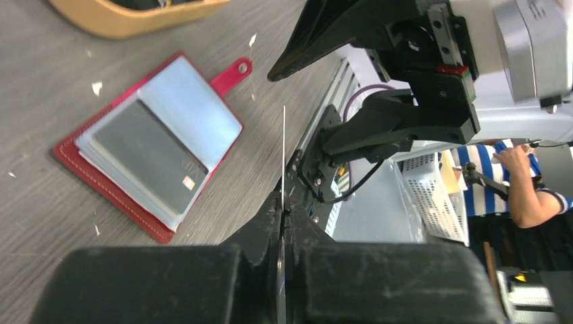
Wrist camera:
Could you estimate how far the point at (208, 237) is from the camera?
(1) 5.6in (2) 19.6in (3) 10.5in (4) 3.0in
3
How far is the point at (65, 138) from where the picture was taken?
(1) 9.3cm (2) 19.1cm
2
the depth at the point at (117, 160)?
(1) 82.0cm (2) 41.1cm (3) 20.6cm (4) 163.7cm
3
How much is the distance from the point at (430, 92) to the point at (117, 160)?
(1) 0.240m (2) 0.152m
1
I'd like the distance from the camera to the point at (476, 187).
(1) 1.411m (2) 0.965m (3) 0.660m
1
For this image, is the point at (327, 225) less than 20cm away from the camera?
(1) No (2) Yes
1
